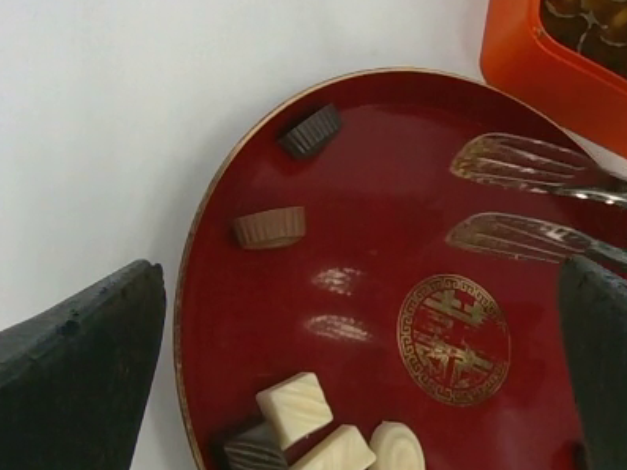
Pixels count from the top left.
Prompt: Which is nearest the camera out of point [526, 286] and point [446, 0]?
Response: Point [526, 286]

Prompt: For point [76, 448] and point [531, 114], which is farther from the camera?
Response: Point [531, 114]

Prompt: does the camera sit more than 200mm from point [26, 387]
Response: No

